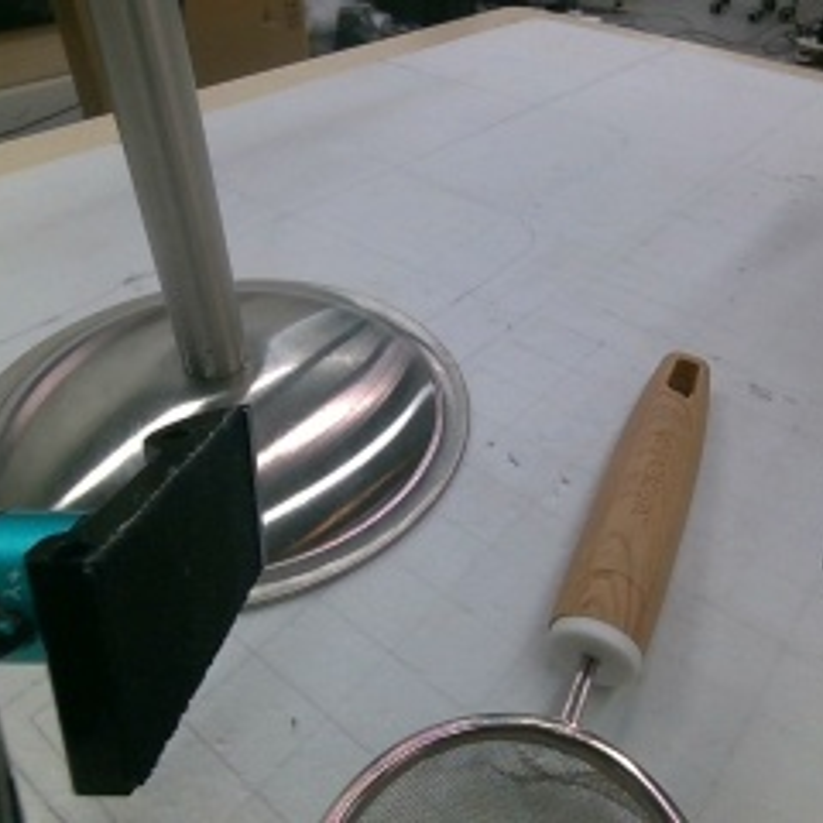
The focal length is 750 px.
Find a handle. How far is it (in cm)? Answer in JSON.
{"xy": [612, 594], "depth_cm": 16.0}
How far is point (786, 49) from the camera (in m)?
3.043
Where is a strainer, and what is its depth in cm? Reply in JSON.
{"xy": [492, 766], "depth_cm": 14.4}
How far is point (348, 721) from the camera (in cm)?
15.6
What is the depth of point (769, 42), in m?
3.119
